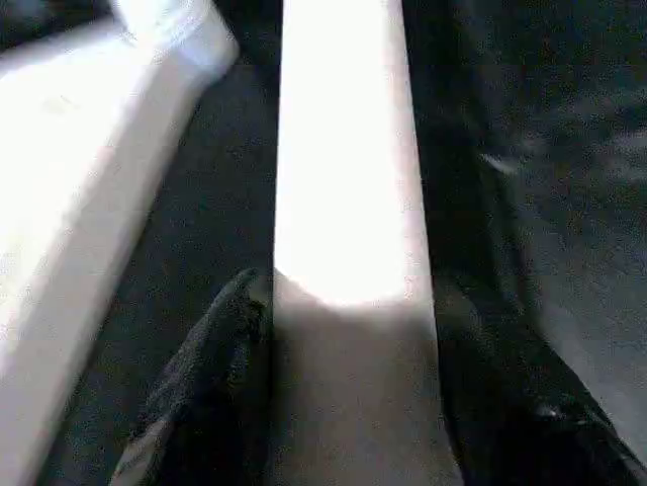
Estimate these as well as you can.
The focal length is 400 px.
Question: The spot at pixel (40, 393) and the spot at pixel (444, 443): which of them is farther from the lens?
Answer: the spot at pixel (40, 393)

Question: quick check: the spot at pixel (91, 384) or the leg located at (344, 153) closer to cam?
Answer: the leg located at (344, 153)

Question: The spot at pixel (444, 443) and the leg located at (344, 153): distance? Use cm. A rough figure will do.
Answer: 7 centimeters

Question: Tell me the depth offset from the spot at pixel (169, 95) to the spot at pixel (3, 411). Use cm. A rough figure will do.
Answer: -8 centimeters

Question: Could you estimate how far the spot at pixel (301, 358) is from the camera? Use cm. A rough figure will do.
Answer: 9 centimeters

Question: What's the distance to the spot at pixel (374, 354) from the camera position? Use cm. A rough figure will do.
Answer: 9 centimeters

